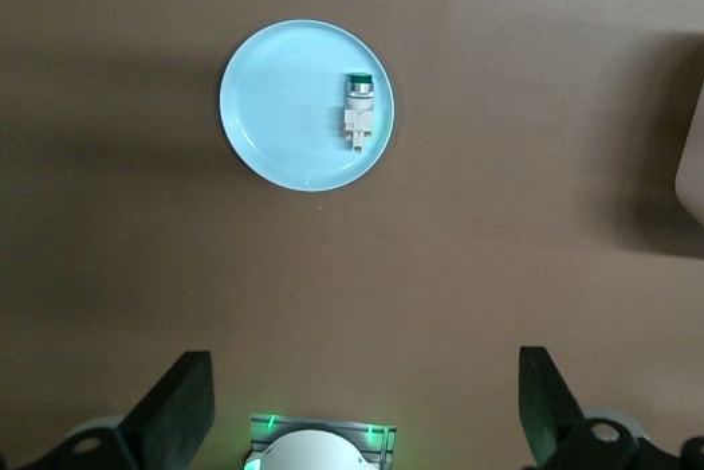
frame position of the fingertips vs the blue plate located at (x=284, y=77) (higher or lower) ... lower
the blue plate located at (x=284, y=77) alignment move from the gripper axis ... 11.5 centimeters left / 12.0 centimeters up
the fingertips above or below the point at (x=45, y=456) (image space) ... above
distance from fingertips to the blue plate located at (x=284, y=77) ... 43.8 centimeters
